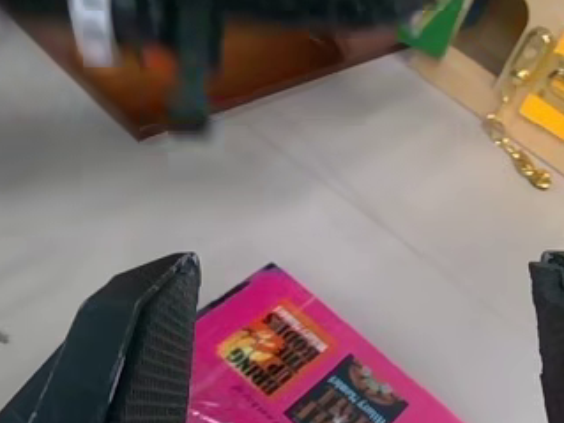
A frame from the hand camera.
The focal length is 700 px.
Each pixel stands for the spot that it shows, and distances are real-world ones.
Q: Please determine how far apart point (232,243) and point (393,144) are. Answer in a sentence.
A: The distance separating point (232,243) and point (393,144) is roughly 14.5 cm.
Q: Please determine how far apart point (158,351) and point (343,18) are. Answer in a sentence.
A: The distance separating point (158,351) and point (343,18) is roughly 18.5 cm.
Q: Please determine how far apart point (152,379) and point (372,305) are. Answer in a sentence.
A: The distance separating point (152,379) and point (372,305) is roughly 25.5 cm.
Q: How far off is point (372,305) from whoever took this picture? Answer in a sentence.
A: Point (372,305) appears at a camera distance of 32.5 cm.
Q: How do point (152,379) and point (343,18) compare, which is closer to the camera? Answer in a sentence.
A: From the camera's viewpoint, the closer of point (152,379) and point (343,18) is point (152,379).
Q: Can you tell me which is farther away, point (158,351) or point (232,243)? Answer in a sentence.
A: Of point (158,351) and point (232,243), the more distant from the viewpoint is point (232,243).
